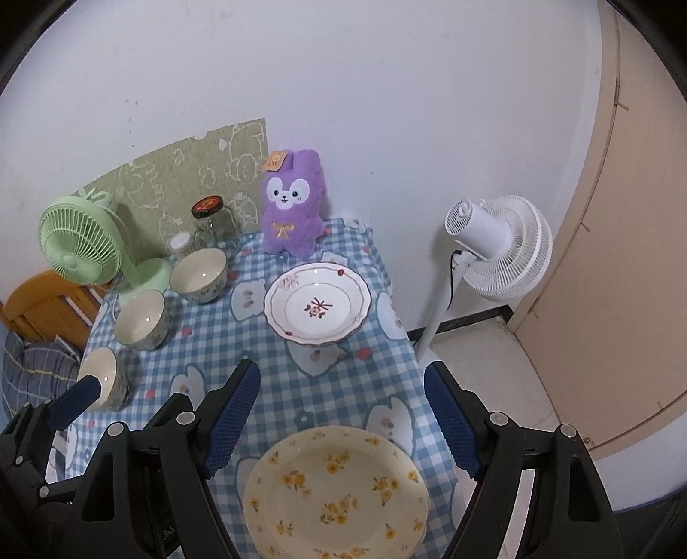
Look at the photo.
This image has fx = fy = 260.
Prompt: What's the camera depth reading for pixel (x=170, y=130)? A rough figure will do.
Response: I'd estimate 15 inches.

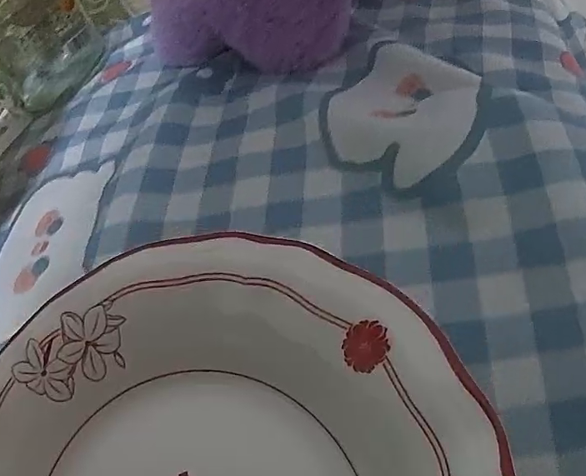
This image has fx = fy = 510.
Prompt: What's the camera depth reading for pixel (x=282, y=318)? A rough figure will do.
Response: I'd estimate 5 inches.

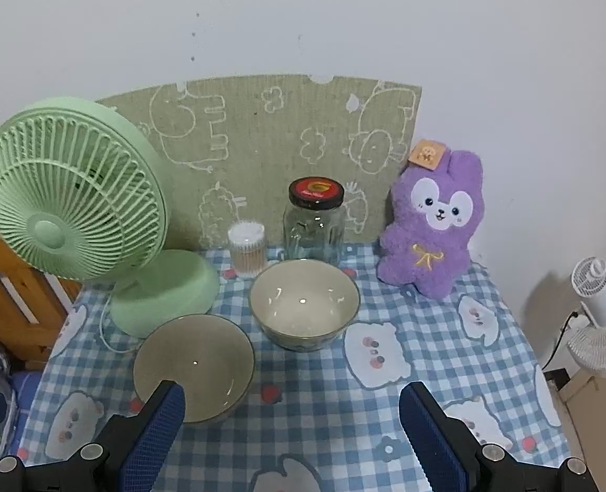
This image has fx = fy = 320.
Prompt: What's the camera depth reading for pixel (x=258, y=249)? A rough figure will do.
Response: I'd estimate 18 inches.

